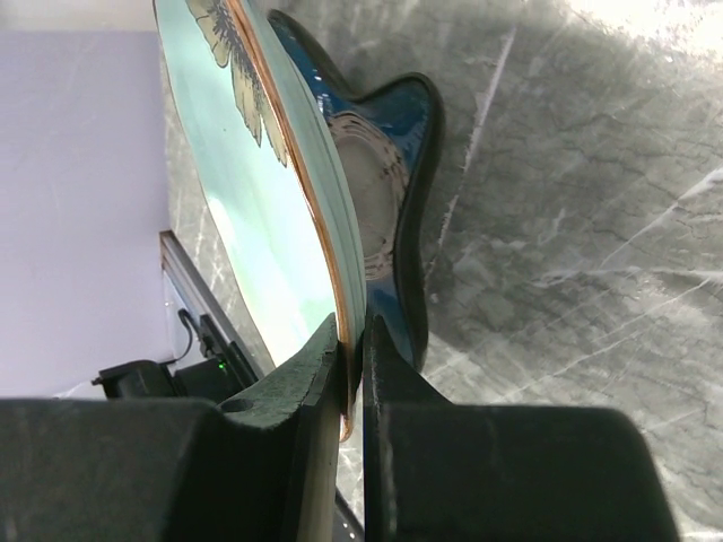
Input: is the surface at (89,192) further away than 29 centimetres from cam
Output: Yep
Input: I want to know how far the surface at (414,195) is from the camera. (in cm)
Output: 20.3 centimetres
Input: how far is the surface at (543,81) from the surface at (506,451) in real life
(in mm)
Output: 181 millimetres
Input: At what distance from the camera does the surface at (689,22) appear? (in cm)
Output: 13.7 centimetres
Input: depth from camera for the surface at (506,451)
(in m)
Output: 0.031 metres
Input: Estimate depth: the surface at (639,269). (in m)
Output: 0.164 metres
